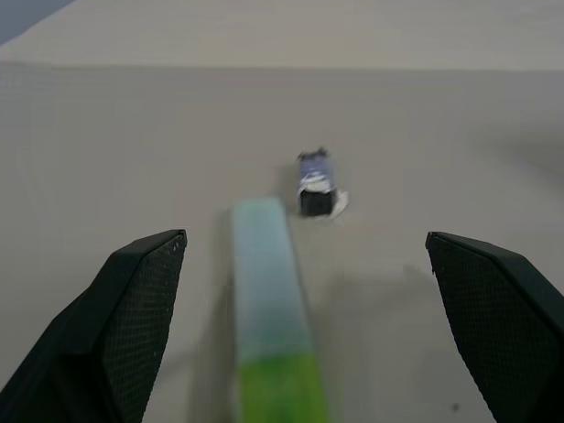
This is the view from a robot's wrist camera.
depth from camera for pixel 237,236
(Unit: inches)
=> Pixel 237,236 appears at a camera distance of 5.7 in.
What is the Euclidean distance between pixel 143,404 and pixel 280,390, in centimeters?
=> The 3D distance between pixel 143,404 and pixel 280,390 comes to 3.8 cm.
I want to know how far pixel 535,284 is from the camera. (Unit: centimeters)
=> The distance between the lens and pixel 535,284 is 6.7 cm.
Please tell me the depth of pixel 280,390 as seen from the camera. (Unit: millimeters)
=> Pixel 280,390 appears at a camera distance of 97 mm.
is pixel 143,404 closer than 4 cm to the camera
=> no
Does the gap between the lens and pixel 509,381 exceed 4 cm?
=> yes
